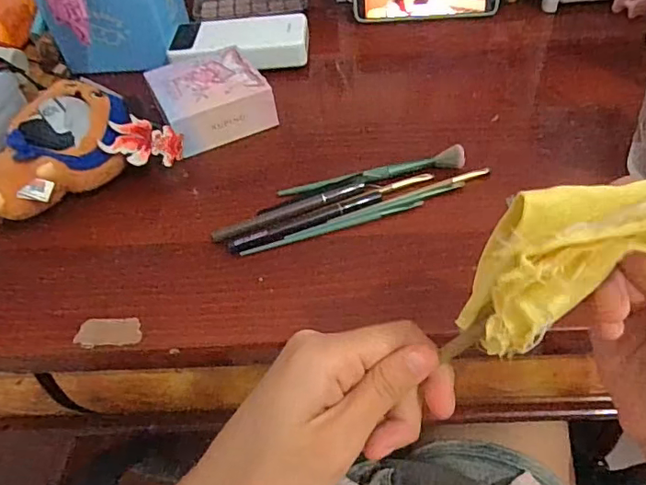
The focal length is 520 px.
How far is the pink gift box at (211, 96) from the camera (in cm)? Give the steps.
Edges: (163, 115), (266, 79)
True size: about 10.3 cm
Size in pixels = sqrt((266 - 163)^2 + (115 - 79)^2) = 109 px
Distance from the camera = focal length * true size / size in pixels = 520 * 10.3 / 109 = 49.1 cm
